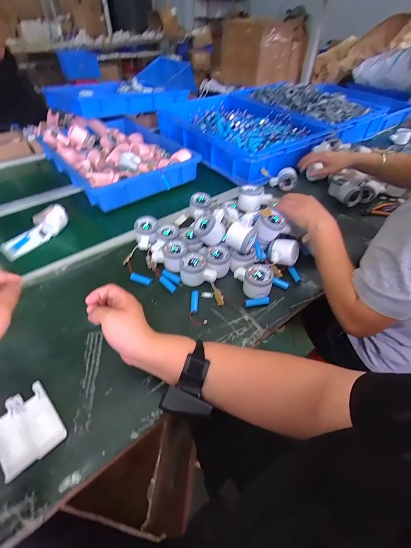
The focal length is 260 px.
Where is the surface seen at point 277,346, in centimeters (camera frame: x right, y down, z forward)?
(34.6, 34.6, 126.4)

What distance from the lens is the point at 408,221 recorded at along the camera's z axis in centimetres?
40.2

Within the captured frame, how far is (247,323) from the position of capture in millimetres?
521

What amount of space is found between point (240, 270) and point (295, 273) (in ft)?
0.43

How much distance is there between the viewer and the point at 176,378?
1.290 feet

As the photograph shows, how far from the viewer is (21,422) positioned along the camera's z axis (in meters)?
0.39

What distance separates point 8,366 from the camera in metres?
0.46

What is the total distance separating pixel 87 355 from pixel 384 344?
0.60 metres

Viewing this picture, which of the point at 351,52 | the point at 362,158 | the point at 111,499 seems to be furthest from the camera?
the point at 351,52

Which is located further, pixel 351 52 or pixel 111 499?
pixel 351 52

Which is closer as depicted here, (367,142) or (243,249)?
(243,249)

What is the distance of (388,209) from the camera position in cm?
77.3

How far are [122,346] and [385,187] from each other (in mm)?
888

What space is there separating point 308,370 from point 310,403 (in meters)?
0.05

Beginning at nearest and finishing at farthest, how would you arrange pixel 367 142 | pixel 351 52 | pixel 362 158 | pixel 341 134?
pixel 362 158 → pixel 341 134 → pixel 367 142 → pixel 351 52

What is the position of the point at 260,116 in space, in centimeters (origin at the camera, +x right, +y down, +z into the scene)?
(19.7, -56.8, 94.7)

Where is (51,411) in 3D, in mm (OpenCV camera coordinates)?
(-233, 208, 398)

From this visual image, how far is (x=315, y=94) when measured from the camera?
3.748 ft

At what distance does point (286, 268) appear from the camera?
23.96 inches

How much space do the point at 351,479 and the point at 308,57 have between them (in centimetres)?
223.7

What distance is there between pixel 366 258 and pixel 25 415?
0.60 metres

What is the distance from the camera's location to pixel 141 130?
1.06m

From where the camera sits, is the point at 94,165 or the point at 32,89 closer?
the point at 94,165
